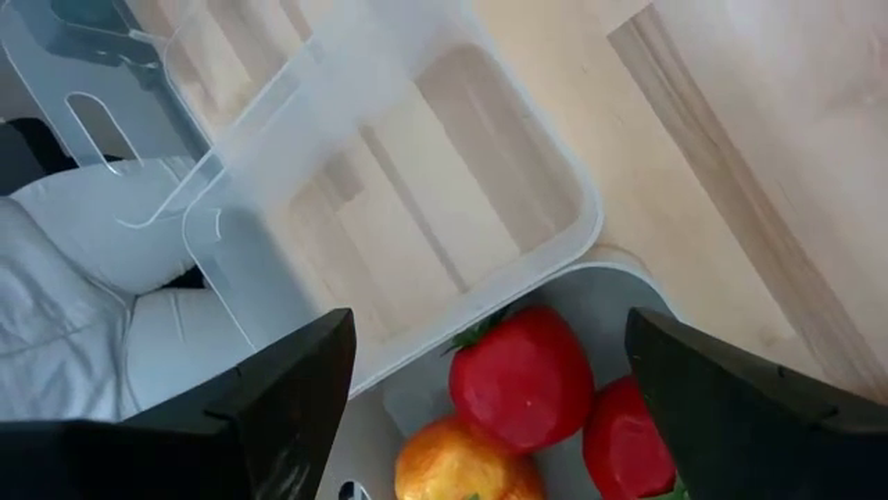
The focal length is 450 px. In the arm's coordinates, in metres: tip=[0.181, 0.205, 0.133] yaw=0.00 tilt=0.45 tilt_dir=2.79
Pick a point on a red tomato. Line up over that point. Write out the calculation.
Red tomato: pixel (522, 386)
Where the gripper would land: (554, 266)
Error right in the picture ≈ -0.012 m
Error up in the picture ≈ -0.059 m
Picture right, in the arm's axes = (cos(yaw), sin(yaw)) = (cos(0.00), sin(0.00)) = (1.000, 0.000)
Picture up, in the arm's axes = (-sin(yaw), cos(yaw)) = (0.000, 1.000)
Move = error right × picture right + error up × picture up = -0.012 × (1.000, 0.000) + (-0.059) × (0.000, 1.000) = (-0.012, -0.059) m
Goal = tip + move = (0.181, 0.205) + (-0.012, -0.059) = (0.169, 0.146) m
Distance to move = √((-0.012)² + (-0.059)²) = 0.060 m
Lined up already (within 0.02 m)? 0.060 ≥ 0.02, so no
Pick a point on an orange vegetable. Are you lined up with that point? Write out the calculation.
Orange vegetable: pixel (454, 467)
Where the gripper would land: (554, 266)
Error right in the picture ≈ -0.044 m
Error up in the picture ≈ -0.109 m
Picture right, in the arm's axes = (cos(yaw), sin(yaw)) = (cos(0.00), sin(0.00)) = (1.000, 0.000)
Picture up, in the arm's axes = (-sin(yaw), cos(yaw)) = (0.000, 1.000)
Move = error right × picture right + error up × picture up = -0.044 × (1.000, 0.000) + (-0.109) × (0.000, 1.000) = (-0.044, -0.109) m
Goal = tip + move = (0.181, 0.205) + (-0.044, -0.109) = (0.137, 0.096) m
Distance to move = √((-0.044)² + (-0.109)²) = 0.118 m
Lined up (within 0.02 m)? 0.118 ≥ 0.02, so no
